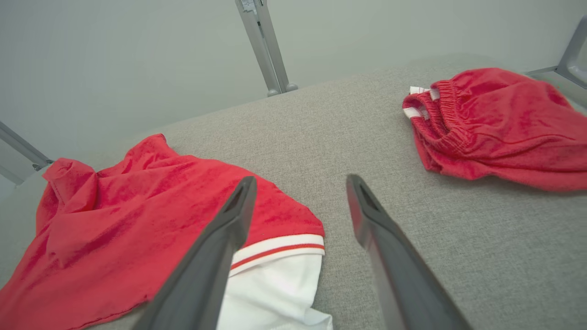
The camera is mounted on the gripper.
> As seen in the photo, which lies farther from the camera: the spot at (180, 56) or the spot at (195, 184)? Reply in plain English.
When the spot at (180, 56) and the spot at (195, 184) are compared by camera distance, the farther is the spot at (180, 56).
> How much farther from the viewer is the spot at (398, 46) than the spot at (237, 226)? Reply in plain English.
Depth-wise, the spot at (398, 46) exceeds the spot at (237, 226) by 56.9 cm.
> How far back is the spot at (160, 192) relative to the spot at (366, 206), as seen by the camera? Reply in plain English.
Along the viewing axis, the spot at (160, 192) lies beyond the spot at (366, 206) by 17.5 cm.
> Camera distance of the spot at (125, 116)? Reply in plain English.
Seen from the camera, the spot at (125, 116) lies at a depth of 72.0 cm.
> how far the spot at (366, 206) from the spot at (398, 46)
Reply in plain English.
The distance of the spot at (366, 206) from the spot at (398, 46) is about 73.0 cm.
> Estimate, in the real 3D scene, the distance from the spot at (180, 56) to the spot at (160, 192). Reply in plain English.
Going straight from the spot at (180, 56) to the spot at (160, 192) covers 50.8 cm.
